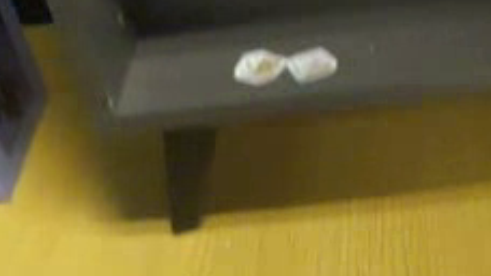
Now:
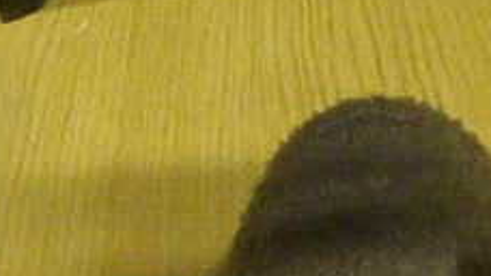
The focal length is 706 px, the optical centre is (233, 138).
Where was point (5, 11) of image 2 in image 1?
[175, 227]
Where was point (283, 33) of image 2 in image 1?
[352, 258]
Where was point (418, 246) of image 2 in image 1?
out of view
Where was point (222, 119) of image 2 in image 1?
out of view
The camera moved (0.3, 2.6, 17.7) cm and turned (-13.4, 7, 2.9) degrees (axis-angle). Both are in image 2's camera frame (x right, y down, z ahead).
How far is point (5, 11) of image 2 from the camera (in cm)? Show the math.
In image 1: (175, 227)
Lens distortion: too large to triangulate
Depth by eye ≈ 29.5 cm
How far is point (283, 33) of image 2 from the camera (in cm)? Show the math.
In image 1: (352, 258)
Lens distortion: too large to triangulate
Depth by eye ≈ 26.7 cm
